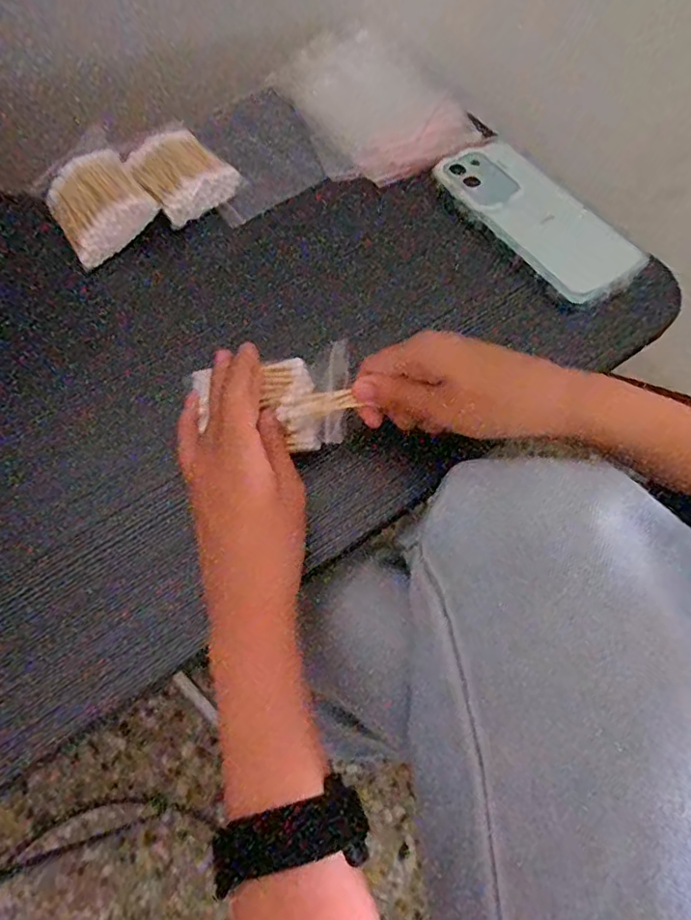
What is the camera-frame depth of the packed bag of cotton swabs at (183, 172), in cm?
43.9
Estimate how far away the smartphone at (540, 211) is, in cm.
43.6
